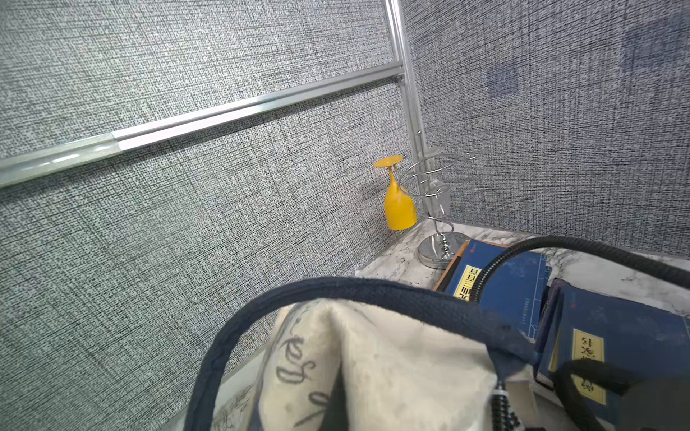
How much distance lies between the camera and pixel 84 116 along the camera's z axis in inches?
14.79

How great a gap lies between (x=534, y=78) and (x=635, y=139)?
0.217 meters

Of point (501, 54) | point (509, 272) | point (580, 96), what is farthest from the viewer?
point (501, 54)

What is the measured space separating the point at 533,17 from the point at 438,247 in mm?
515

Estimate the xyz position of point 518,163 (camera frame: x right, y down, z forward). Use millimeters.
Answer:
(436, -137, 627)

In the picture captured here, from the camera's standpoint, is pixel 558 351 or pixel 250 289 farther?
pixel 250 289

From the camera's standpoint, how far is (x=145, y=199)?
435 millimetres

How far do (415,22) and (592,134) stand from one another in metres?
0.521

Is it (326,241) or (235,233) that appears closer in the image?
(235,233)

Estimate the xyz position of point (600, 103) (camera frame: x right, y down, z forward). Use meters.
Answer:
(0.493, -0.215, 0.476)

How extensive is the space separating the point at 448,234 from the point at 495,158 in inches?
9.26

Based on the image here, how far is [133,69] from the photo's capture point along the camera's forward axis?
40.4 centimetres

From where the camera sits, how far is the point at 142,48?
0.407 meters

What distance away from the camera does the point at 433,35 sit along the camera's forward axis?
0.670 meters

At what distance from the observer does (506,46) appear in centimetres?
55.6

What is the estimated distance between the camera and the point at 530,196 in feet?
2.087

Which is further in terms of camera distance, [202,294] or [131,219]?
[202,294]

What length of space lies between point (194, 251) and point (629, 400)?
588mm

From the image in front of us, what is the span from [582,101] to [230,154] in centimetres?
74.1

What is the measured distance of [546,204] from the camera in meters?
0.615

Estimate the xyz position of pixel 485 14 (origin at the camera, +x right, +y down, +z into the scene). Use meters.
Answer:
(0.313, -0.451, 0.563)

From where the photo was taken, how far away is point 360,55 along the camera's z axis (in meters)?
0.689

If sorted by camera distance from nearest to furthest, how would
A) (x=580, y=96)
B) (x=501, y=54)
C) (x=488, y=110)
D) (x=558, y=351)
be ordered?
1. (x=558, y=351)
2. (x=580, y=96)
3. (x=501, y=54)
4. (x=488, y=110)
